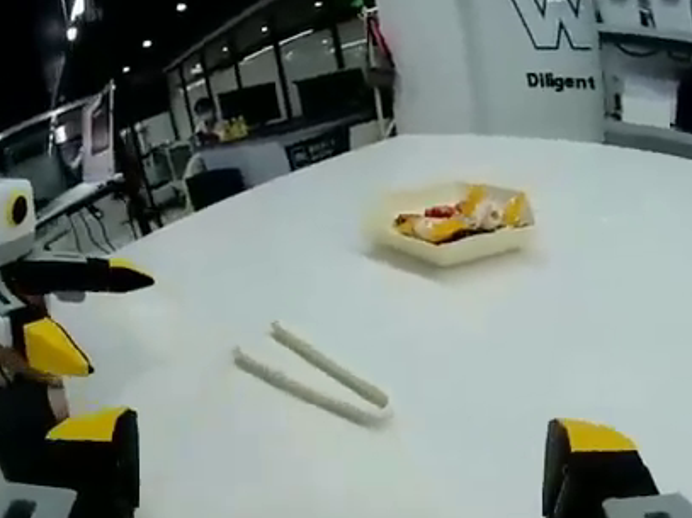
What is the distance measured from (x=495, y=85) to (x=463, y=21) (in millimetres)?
556

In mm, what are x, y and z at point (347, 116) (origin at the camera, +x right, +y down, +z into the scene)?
(17, -1098, 2614)

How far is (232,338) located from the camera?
0.315m

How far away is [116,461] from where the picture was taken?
0.068m

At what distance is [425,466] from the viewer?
0.173 metres

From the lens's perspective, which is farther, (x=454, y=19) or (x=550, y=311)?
(x=454, y=19)

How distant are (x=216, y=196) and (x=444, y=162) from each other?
7.754 ft

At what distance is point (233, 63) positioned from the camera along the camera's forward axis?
4473 millimetres

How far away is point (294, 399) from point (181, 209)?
162.92 inches

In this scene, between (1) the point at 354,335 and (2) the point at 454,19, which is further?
(2) the point at 454,19

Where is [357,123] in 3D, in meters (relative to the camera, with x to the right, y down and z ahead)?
(0.095, -1.046, 2.628)

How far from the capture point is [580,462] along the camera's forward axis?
64 mm

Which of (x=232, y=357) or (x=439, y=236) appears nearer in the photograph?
(x=232, y=357)

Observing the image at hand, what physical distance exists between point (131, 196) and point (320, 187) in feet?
1.972

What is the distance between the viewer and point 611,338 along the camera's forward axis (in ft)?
0.721

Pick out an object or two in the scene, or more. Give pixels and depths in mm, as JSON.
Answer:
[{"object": "shallow beige container", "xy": [465, 247], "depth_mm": 337}]

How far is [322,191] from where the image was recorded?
0.714 metres

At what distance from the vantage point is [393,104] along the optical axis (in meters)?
2.690
